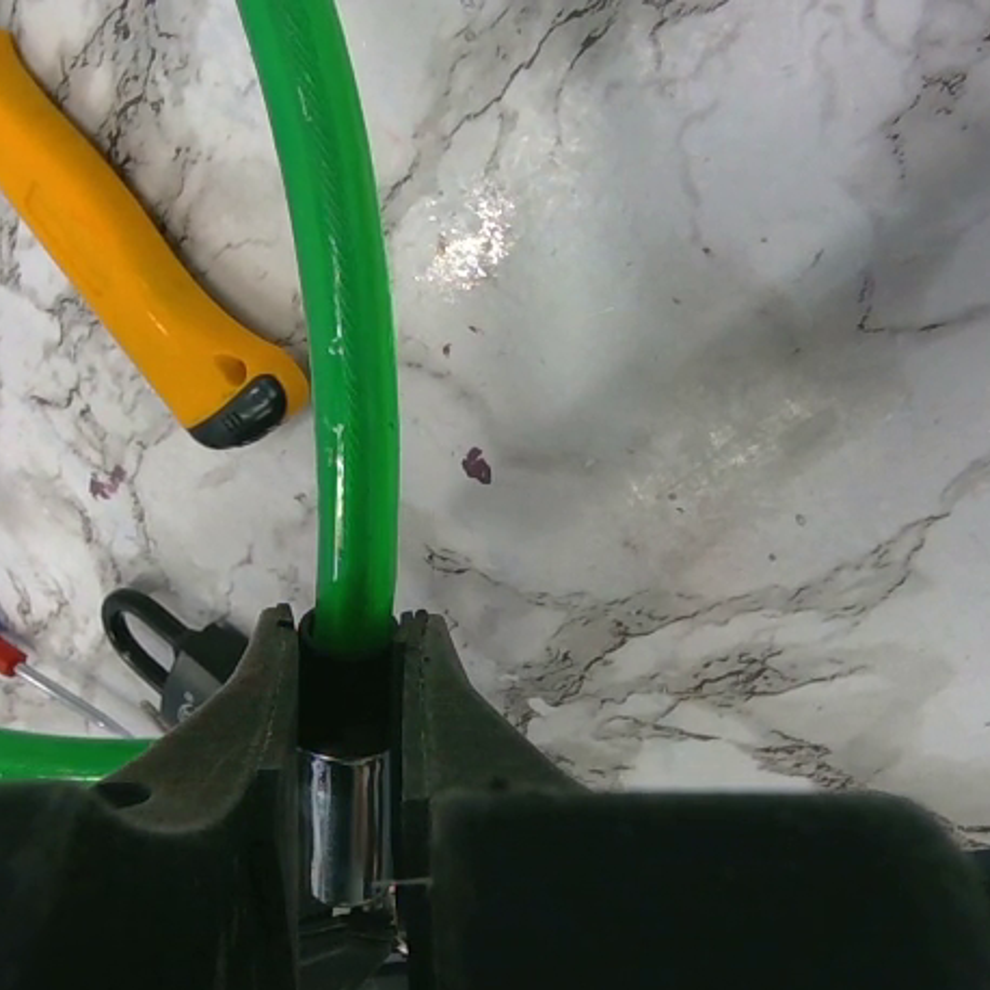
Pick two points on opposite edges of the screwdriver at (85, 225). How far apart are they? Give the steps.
Real size ≈ 2.6 cm
Opposite edges: (52, 255), (129, 188)
Size in pixels = √((129 - 52)² + (255 - 188)²) = 102 px
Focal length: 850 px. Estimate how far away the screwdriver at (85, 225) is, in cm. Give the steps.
Distance = focal length × real size / size in pixels = 850 × 2.6 / 102 = 21.7 cm
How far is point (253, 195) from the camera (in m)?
0.20
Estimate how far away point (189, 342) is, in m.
0.20
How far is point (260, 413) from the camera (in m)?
0.20
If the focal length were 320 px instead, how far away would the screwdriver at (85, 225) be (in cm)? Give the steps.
Distance = focal length × real size / size in pixels = 320 × 2.6 / 102 = 8.2 cm
